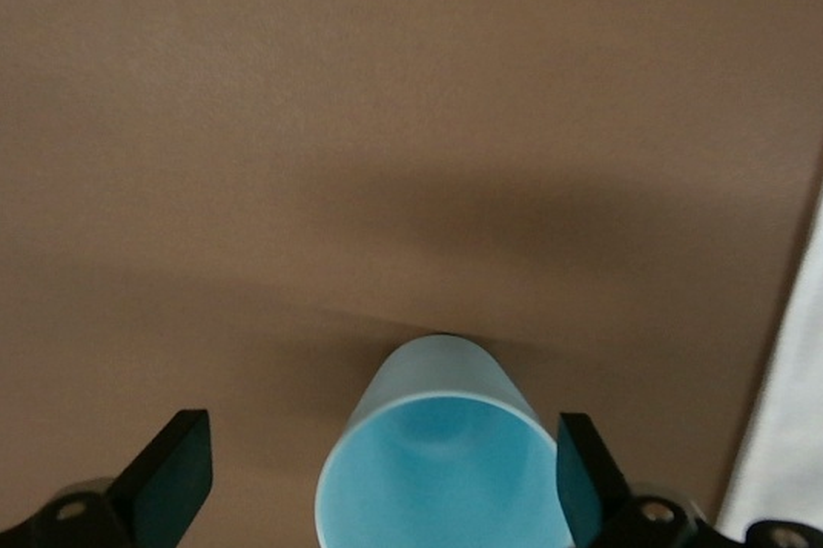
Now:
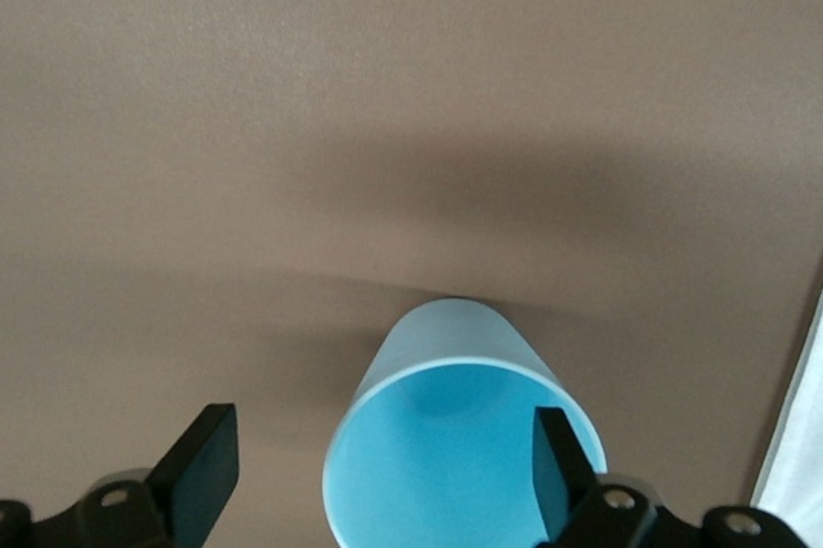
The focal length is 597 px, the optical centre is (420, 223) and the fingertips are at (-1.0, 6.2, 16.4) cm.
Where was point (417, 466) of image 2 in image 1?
[407, 495]
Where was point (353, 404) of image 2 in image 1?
[345, 433]
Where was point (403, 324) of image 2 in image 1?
[396, 356]
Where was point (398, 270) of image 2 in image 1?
[393, 302]
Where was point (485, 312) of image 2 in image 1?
[474, 349]
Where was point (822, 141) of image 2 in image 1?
[784, 182]
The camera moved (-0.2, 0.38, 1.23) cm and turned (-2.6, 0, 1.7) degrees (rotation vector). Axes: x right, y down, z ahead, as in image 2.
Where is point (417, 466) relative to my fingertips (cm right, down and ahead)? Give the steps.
Match in image 1: (407, 495)
Lens distortion: small
Corrected for the turn = (407, 495) rotated by (2.6, 0, -1.7) degrees = (415, 463)
Parallax in y = 463 − 466 = -3 px, too small to triangulate
Depth by eye ≈ 20.4 cm
Right of the camera = (x − centre x) × depth ÷ focal length = (417 − 420) × 20.4 ÷ 597 = -0.1 cm
Down from the camera = (y − centre y) × depth ÷ focal length = (466 − 223) × 20.4 ÷ 597 = 8.3 cm
From the fingertips = (right, down, depth) − fingertips = (-0.1, 8.3, 20.4) − (-1.0, 6.2, 16.4) = (0.9, 2.1, 4.0) cm
Between the fingers? no
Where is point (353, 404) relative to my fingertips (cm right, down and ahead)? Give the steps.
Match in image 1: (345, 433)
Lens distortion: small
Corrected for the turn = (345, 433) rotated by (2.6, 0, -1.7) degrees = (352, 405)
Parallax in x = 352 − 353 = -1 px, too small to triangulate
Depth by eye ≈ 14.9 cm
Right of the camera = (x − centre x) × depth ÷ focal length = (353 − 420) × 14.9 ÷ 597 = -1.7 cm
Down from the camera = (y − centre y) × depth ÷ focal length = (404 − 223) × 14.9 ÷ 597 = 4.5 cm
From the fingertips = (right, down, depth) − fingertips = (-1.7, 4.5, 14.9) − (-1.0, 6.2, 16.4) = (-0.7, -1.7, -1.5) cm
Between the fingers? no
